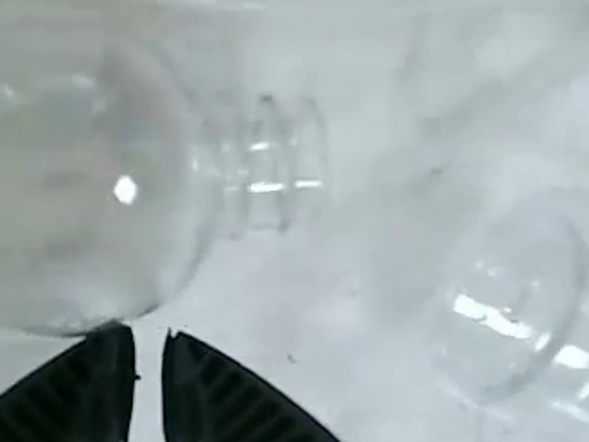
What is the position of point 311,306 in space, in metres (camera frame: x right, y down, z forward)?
(0.003, 0.017, 0.159)

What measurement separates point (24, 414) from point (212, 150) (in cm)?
6.1

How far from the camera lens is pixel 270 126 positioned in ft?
0.492

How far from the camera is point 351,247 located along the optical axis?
15.9 cm

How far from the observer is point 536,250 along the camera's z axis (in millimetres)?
164

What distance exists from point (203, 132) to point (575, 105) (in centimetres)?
7.2

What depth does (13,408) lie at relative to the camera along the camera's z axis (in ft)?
0.349

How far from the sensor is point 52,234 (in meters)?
0.142

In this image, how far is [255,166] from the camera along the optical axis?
0.493 ft

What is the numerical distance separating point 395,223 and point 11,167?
0.240 feet

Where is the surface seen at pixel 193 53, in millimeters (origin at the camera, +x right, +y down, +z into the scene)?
(-18, -30, 145)

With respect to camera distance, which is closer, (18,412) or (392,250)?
(18,412)

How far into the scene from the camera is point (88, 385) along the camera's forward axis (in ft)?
0.374

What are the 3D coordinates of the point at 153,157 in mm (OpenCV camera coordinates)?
(-25, -12, 144)

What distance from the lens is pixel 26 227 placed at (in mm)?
140

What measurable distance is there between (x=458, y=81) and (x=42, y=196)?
80mm

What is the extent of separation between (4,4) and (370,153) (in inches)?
2.79

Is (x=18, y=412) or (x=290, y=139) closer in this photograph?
(x=18, y=412)

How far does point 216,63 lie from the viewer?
147 millimetres

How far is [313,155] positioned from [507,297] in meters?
0.048
